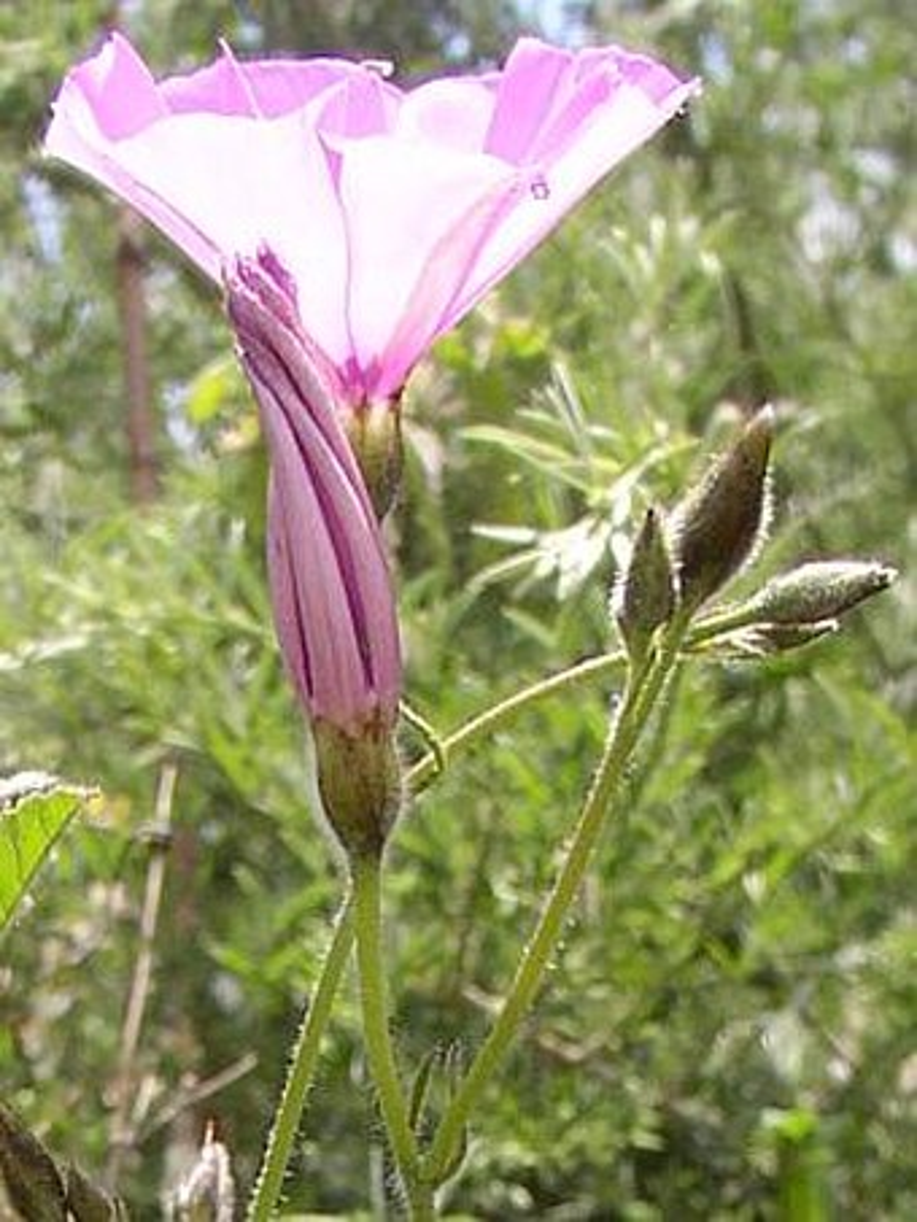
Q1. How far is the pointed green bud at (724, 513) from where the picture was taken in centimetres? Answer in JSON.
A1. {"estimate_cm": 26.5}

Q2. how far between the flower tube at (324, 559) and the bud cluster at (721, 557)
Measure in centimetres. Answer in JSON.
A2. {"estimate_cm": 2.5}

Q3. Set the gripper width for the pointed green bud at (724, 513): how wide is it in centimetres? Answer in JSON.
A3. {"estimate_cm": 0.5}

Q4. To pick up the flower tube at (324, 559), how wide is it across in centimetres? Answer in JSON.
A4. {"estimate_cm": 0.7}

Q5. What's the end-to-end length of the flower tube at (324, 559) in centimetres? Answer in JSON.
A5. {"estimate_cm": 3.5}

